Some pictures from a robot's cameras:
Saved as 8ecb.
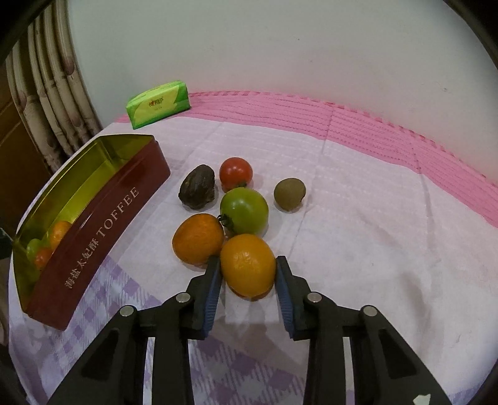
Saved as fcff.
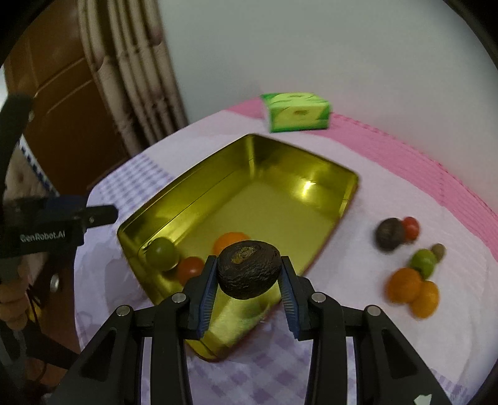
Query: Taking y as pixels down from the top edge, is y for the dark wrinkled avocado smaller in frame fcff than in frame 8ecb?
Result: No
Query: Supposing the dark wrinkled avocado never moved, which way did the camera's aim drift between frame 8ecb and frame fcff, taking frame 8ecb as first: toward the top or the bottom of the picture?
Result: The top
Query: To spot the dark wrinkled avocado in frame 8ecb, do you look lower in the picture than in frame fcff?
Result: No
